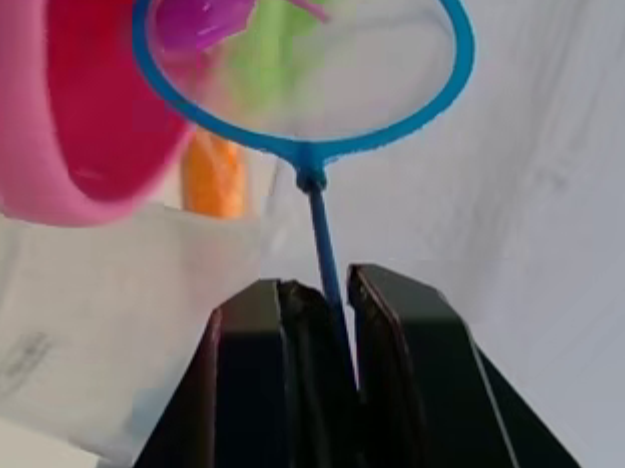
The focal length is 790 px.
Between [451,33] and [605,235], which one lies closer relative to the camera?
[451,33]

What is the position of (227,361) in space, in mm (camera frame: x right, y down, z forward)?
(-8, 12, 71)

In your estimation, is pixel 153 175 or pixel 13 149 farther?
pixel 153 175

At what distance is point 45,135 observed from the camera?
125mm

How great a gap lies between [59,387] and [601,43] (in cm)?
56.7

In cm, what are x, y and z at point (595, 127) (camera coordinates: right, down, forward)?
(24.6, -9.3, 69.7)

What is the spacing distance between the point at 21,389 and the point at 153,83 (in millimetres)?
147

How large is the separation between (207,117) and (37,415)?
0.15m

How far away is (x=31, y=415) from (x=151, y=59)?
0.495 feet

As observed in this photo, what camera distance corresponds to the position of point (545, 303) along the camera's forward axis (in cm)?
76.0

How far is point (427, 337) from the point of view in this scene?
72 mm

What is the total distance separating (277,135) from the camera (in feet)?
0.49

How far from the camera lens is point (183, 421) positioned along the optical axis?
67mm

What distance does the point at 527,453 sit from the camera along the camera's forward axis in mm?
65

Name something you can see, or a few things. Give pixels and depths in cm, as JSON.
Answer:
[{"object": "pink fish", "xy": [205, 5], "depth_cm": 17.3}]

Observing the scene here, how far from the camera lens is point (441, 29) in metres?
0.19

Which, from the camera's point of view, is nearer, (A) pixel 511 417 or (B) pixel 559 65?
(A) pixel 511 417

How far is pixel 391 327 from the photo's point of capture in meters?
0.07
